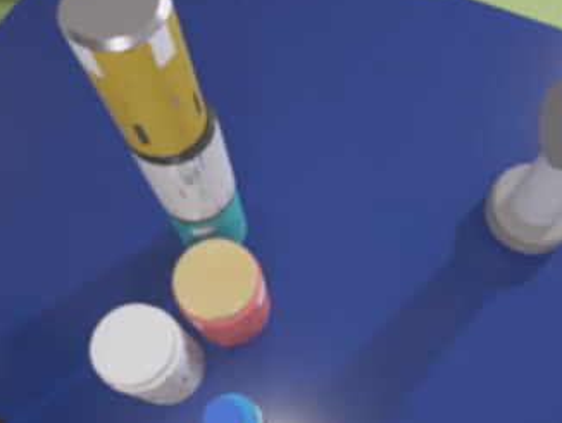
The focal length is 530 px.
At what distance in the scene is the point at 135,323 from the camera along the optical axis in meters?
0.462

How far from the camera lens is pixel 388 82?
0.720 metres

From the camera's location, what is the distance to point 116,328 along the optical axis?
461 millimetres

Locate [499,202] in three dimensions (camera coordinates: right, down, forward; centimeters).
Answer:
(24.8, -0.9, 59.7)

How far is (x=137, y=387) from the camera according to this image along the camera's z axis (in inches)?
17.88

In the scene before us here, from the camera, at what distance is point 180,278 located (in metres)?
0.499

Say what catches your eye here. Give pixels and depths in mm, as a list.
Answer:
- jar (221, 290): 492 mm
- bottle (235, 422): 409 mm
- can (135, 56): 328 mm

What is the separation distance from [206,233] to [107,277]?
150 mm

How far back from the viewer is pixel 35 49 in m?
0.773

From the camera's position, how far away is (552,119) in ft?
1.543

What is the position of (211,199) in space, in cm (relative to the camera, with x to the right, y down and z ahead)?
(-6.3, -0.9, 49.6)

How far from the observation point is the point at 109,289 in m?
0.616
